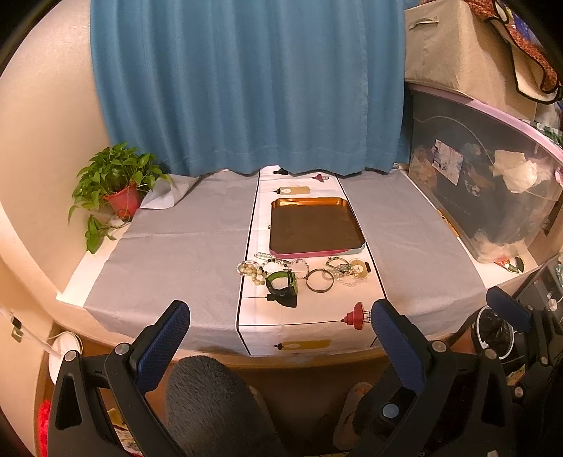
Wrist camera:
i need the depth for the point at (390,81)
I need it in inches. Roughly 22.6 in from the viewpoint.
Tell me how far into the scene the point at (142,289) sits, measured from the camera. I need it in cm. 48.4 cm or so.
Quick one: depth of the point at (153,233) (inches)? The camera is 25.8 in from the point at (153,233).
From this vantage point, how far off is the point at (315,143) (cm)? Maybe 77.8 cm.
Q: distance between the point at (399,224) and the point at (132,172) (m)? It comes to 0.927 m.
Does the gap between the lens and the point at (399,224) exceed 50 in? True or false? False.
